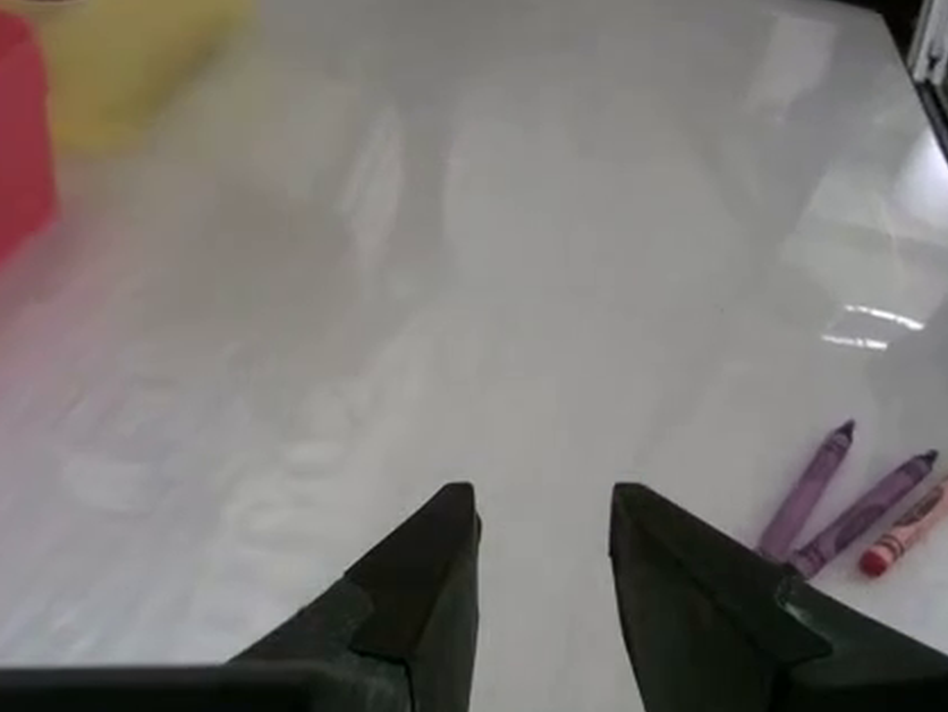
<question>How much left-right adjustment before the fingers are lined up with the thin purple wax crayon located at (783,524)?</question>
<answer>0.093 m to the right.</answer>
<question>Do I correct left or right to get aligned with the pink-red crayon located at (940,499)?</question>
<answer>Right.</answer>
<question>How far forward until the jaws are level with the thin purple wax crayon located at (783,524)?</question>
<answer>0.121 m.</answer>
<question>Given the wrist camera frame, should the end effector be moved up or down to point directly at the thin purple wax crayon located at (783,524)?</question>
<answer>Down.</answer>
